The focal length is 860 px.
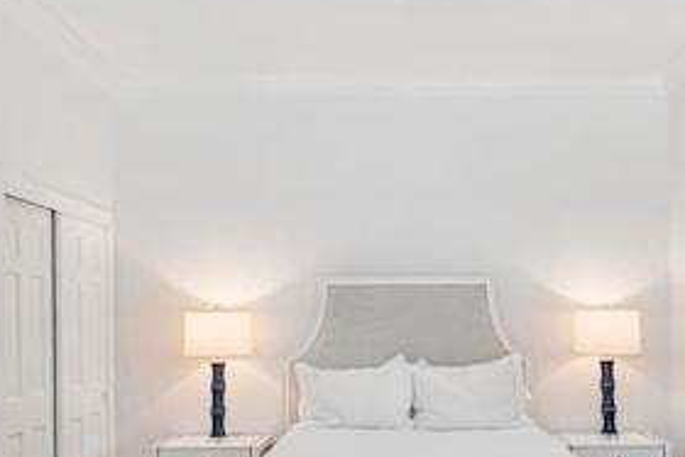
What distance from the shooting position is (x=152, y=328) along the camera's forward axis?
5027 mm

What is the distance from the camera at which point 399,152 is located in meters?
4.99

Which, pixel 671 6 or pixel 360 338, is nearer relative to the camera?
pixel 671 6

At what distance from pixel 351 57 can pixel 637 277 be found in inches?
78.7

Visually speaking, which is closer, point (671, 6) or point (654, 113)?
point (671, 6)

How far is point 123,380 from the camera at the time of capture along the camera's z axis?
197 inches

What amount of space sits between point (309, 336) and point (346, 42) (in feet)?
5.20

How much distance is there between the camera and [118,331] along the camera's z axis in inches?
199

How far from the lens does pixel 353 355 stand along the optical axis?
4.74 m

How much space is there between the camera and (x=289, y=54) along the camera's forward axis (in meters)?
4.66

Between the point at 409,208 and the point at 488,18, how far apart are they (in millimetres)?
1297

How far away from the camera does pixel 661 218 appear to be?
15.7 ft

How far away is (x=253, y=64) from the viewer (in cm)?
485

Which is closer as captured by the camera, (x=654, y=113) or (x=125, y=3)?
(x=125, y=3)

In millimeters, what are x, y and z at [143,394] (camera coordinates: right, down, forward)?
(-1107, 951, 4991)

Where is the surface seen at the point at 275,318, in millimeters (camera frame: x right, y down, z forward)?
(-368, 522, 4957)

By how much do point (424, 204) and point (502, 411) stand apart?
130 cm

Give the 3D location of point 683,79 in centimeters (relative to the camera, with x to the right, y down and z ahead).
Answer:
(184, -81, 453)

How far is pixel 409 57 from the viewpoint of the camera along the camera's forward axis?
4616mm

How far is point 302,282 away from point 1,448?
184 centimetres

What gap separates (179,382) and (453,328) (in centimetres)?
158
